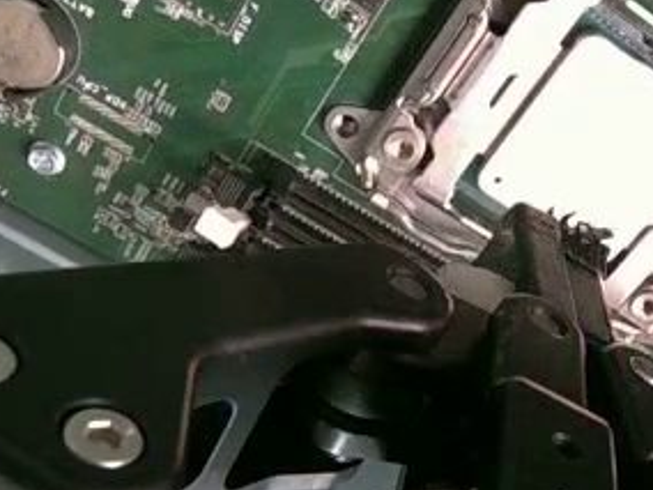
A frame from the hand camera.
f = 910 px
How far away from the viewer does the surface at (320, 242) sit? Somewhere near 0.22 m.
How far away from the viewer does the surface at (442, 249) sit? Somewhere near 0.21 m.
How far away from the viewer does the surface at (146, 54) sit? Somewhere near 0.21 m.
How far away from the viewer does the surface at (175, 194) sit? Somewhere near 0.22 m.
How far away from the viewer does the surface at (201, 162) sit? Somewhere near 0.22 m.
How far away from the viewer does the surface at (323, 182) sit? Somewhere near 0.21 m.
